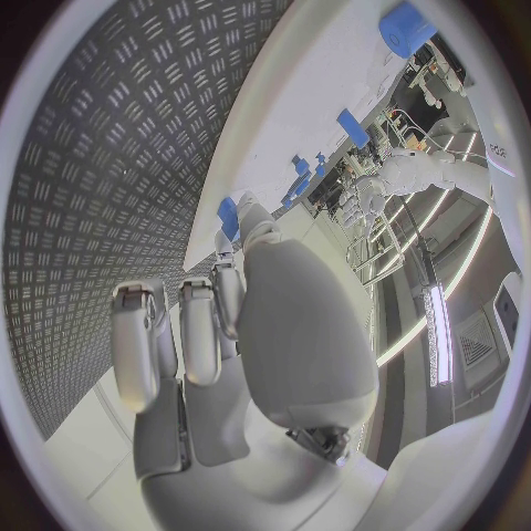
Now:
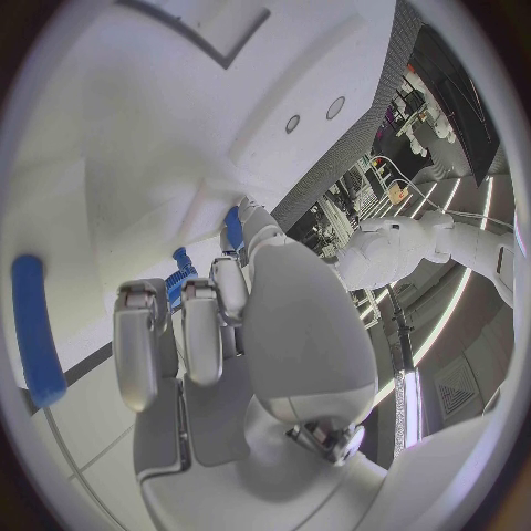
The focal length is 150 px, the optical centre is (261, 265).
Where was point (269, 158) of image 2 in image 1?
[358, 115]
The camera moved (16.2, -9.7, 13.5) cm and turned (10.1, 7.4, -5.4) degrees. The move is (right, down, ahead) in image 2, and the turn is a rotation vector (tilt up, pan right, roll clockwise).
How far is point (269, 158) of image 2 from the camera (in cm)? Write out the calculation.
Match in image 1: (358, 115)
Lens distortion: too large to triangulate
Depth ≈ 11.0 cm
